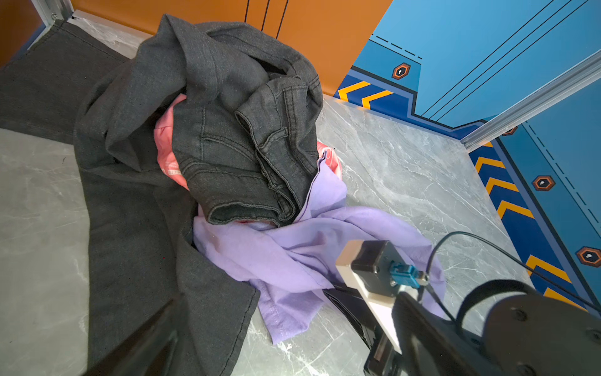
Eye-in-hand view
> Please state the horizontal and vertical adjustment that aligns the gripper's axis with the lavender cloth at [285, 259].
0.3 inches to the left and 3.6 inches down.
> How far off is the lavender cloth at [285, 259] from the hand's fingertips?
5.8 inches.
